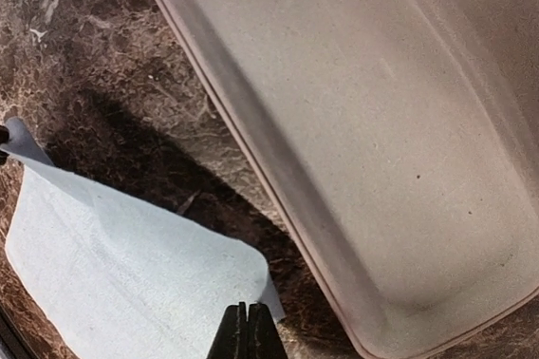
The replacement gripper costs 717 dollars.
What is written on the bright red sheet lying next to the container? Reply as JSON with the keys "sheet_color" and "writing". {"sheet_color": "pale bluish white, not red", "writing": "none visible"}
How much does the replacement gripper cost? 717 dollars
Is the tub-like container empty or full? The container looks empty apart from a few tiny specks.
Compute the distance from the fingertips to the cloth at <132, 276>. In cm, please. Estimated at 5.7 centimeters.
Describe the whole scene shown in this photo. A pale, thin sheet that looks like cloth or paper is partly lifted above a mottled brown surface, with a dark shadow beside it. To the right is a shallow beige-pink container with rounded corners, and dark gripper parts show at the edges of the view.
